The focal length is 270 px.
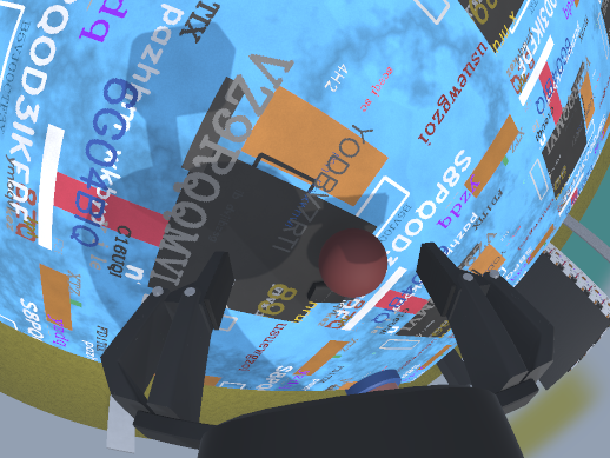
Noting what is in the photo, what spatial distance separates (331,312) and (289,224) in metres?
0.105

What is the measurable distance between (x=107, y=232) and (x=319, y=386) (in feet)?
1.056

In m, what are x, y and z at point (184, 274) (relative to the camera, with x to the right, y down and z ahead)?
(-0.080, 0.031, 0.166)

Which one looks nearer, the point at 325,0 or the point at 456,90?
the point at 325,0

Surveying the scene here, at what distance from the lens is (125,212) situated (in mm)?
131

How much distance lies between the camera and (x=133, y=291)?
16.2 cm

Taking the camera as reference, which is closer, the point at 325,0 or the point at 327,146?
the point at 325,0

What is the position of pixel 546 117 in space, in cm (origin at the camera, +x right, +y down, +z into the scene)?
(23.9, -10.8, 17.5)

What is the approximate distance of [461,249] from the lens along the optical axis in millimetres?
236

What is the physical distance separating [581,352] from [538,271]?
2.182ft

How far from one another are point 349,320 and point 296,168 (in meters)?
0.163

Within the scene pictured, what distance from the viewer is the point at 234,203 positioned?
0.484 feet

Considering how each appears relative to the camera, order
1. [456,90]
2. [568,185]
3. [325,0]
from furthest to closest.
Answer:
[568,185] > [456,90] > [325,0]

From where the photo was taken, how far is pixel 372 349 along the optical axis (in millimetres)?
300

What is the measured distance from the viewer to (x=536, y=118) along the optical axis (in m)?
0.172

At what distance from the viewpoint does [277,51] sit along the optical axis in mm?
108

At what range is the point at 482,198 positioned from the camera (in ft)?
0.672
